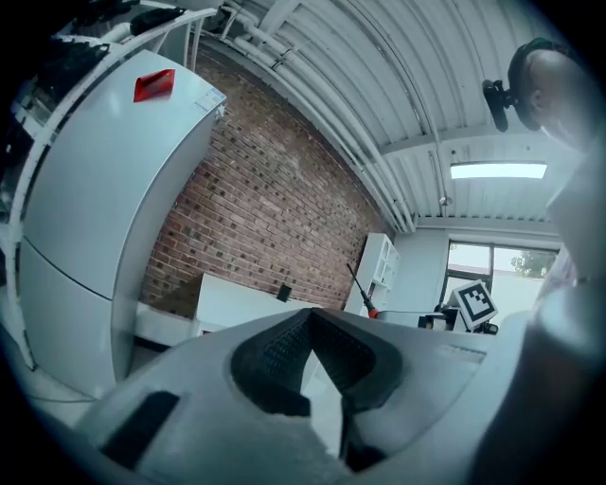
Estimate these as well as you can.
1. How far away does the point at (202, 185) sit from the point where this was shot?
About 0.84 metres.
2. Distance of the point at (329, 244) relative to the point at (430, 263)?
About 2.23 metres.
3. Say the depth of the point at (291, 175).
About 1.28 metres.
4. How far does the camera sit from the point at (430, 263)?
About 2.25 metres.
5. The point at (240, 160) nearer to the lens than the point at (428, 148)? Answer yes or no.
Yes.
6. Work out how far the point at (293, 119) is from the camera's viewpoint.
About 1.22 metres.
